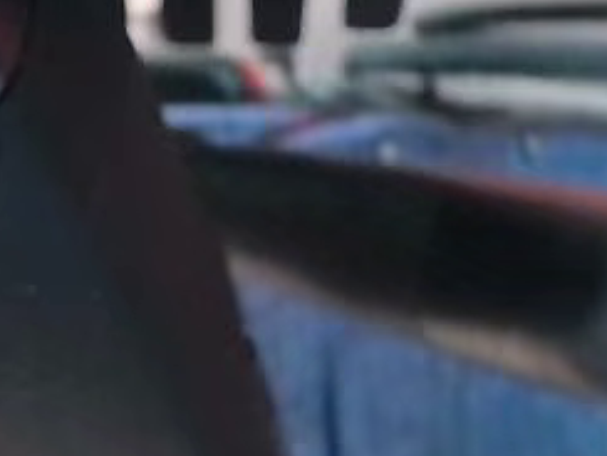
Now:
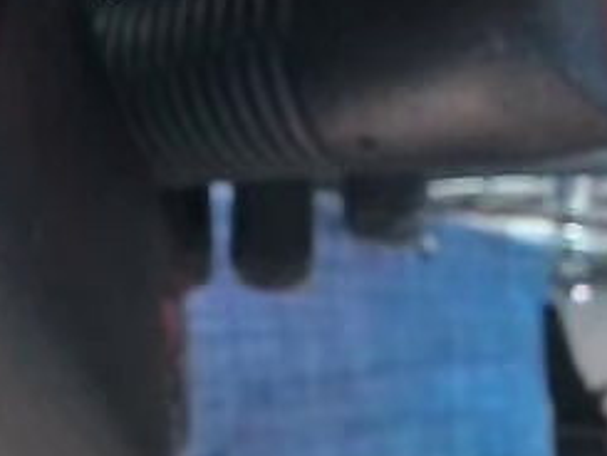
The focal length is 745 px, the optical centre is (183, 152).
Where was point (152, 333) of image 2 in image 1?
on the gripper
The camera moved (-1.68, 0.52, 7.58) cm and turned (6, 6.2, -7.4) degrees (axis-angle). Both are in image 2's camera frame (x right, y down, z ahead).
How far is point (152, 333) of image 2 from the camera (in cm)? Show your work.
Match in image 1: it moves with the camera, so can't triangulate
Estimated depth ≈ 8.4 cm
